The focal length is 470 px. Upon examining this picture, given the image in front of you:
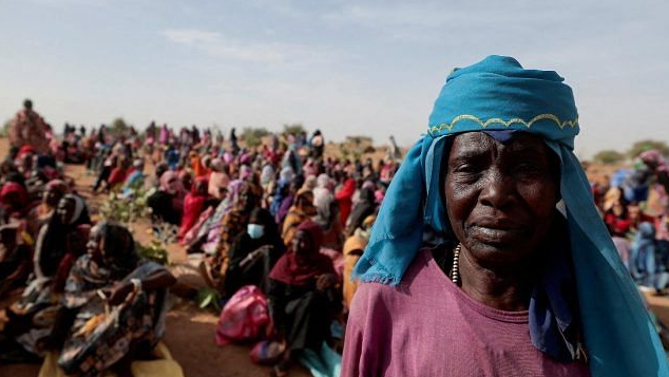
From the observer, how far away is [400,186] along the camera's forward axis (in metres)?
1.38

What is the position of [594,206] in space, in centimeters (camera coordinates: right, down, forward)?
(66, 5, 120)

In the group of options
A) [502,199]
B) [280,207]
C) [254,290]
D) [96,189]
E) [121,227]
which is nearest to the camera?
[502,199]

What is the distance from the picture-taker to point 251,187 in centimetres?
695

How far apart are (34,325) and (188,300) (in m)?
2.05

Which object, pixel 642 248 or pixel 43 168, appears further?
pixel 43 168

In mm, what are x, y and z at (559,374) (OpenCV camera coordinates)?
(569, 470, 1187)

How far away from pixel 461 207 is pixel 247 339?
14.9ft

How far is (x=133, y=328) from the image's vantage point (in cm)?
425

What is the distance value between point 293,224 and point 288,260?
1.72 m

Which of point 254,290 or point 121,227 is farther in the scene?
point 254,290

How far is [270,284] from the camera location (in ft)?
16.4

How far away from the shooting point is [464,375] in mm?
1199

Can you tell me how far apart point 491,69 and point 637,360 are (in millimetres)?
820

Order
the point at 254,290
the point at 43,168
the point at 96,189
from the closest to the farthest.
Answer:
1. the point at 254,290
2. the point at 43,168
3. the point at 96,189

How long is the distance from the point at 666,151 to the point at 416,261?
140ft

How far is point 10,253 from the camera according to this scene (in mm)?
5873

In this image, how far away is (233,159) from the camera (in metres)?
19.9

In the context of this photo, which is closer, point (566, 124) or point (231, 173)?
point (566, 124)

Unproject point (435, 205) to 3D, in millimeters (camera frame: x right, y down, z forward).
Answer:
(299, 51, 1392)

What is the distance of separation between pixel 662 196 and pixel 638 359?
26.4ft

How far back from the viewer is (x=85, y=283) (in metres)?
4.35

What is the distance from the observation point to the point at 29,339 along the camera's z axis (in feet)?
14.8
